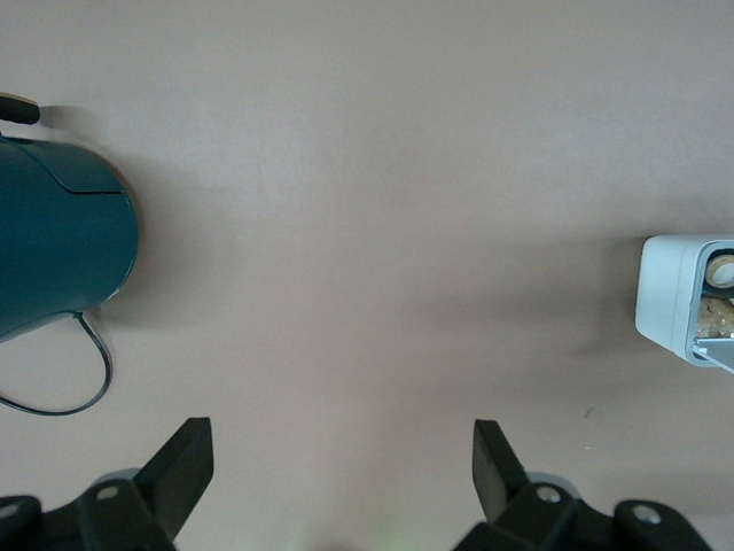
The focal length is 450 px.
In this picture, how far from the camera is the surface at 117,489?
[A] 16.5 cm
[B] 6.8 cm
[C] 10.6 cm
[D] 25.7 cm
C
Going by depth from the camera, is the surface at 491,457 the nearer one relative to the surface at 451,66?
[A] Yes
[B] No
A
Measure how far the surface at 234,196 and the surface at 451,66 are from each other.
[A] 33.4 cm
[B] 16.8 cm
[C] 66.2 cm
A
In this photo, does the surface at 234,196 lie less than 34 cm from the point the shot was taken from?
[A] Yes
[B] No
B
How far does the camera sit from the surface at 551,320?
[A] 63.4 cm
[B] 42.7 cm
A
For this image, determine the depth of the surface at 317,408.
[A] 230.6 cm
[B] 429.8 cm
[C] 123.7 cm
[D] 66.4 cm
D
